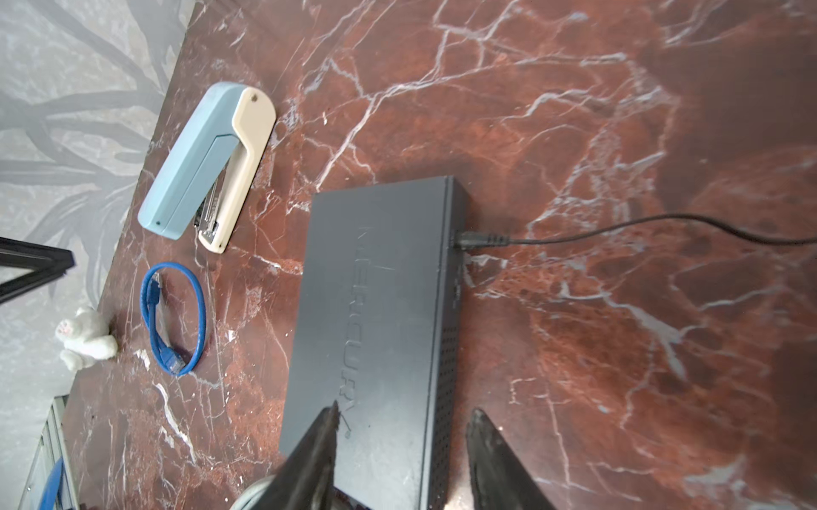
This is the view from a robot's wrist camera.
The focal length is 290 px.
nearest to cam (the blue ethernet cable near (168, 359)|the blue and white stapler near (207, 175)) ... the blue and white stapler
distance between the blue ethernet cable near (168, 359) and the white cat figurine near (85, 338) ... 19.2 centimetres
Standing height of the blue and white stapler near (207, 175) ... 6.4 centimetres
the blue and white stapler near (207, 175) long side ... 14.0 centimetres
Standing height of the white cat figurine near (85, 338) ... 4.9 centimetres
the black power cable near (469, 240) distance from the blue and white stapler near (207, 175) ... 24.3 centimetres
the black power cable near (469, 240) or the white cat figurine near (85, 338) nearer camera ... the black power cable
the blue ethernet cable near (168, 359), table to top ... 1.8 centimetres
